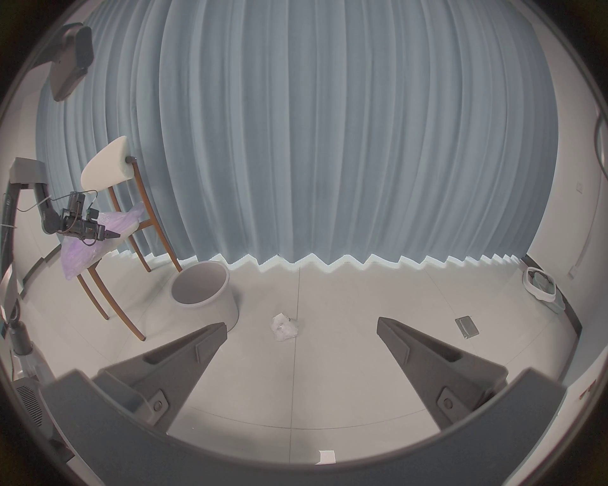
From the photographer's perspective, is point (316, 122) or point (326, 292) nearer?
point (316, 122)

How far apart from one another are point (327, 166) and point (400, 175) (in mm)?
345

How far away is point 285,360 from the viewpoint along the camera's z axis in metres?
0.503

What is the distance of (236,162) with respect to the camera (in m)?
0.672

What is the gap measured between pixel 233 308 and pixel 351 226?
67.0cm

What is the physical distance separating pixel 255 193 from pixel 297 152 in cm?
26.1

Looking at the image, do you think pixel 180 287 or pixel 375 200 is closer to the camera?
pixel 180 287

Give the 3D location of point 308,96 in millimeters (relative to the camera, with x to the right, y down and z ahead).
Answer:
(23, -596, 512)

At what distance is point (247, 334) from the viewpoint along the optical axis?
0.583m

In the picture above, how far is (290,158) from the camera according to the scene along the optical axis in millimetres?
608

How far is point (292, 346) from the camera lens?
546 millimetres

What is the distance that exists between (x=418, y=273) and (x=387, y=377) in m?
0.627

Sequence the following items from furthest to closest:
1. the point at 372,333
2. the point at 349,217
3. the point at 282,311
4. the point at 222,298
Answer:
the point at 349,217, the point at 282,311, the point at 372,333, the point at 222,298

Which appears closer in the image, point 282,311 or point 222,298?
point 222,298

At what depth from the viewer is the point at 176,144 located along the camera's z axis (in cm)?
57.0

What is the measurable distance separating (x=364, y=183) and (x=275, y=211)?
0.451 metres

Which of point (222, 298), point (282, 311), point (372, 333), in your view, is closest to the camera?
point (222, 298)

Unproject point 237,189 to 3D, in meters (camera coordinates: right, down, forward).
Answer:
(-0.325, -0.277, 0.755)

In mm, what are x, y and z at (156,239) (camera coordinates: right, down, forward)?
(-972, -37, 861)

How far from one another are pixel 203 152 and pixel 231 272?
63.4 centimetres

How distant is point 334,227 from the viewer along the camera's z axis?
2.538 feet

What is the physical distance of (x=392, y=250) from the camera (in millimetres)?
866

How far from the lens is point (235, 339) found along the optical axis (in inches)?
22.17
